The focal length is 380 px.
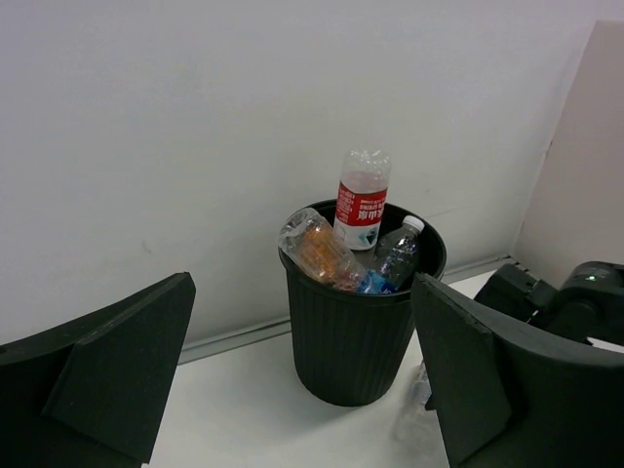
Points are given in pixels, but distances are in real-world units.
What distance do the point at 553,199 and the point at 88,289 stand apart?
0.997 meters

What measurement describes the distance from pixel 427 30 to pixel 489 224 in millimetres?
520

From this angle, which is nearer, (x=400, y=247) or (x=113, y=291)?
(x=400, y=247)

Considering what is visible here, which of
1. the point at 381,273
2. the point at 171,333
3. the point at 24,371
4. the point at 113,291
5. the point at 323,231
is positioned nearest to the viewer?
the point at 24,371

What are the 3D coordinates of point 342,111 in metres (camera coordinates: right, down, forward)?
(0.045, -0.204, 0.633)

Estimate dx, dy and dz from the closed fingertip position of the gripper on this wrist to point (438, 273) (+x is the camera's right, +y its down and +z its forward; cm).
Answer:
(16.7, 3.3, 35.1)

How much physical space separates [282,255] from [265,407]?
0.900ft

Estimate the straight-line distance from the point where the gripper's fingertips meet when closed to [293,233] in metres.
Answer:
0.353

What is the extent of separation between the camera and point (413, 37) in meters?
0.614

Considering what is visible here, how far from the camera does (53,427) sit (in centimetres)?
7.3

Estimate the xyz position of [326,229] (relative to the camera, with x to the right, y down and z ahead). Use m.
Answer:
(0.014, -0.006, 0.495)

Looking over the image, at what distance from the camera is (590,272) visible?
397 millimetres

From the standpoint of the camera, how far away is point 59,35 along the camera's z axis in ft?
1.442

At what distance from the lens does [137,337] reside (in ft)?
0.347

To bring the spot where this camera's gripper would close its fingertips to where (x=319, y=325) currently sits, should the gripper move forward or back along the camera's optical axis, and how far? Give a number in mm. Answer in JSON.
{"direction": "forward", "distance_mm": 363}

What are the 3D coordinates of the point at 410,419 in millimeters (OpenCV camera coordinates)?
(152, 295, 605)

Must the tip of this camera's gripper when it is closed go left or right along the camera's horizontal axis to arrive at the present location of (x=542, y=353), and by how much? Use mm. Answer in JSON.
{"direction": "right", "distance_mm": 48}

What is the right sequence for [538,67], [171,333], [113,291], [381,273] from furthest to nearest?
[538,67]
[113,291]
[381,273]
[171,333]

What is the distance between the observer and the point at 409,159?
74.4 centimetres

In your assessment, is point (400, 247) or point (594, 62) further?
point (594, 62)

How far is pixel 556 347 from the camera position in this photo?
0.074m

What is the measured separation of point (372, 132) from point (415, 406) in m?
0.470

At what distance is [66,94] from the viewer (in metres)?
0.471

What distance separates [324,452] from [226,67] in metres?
0.570

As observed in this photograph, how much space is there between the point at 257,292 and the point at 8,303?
1.310ft

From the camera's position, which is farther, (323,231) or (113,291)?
(113,291)

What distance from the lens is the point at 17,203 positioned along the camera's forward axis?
51.1cm
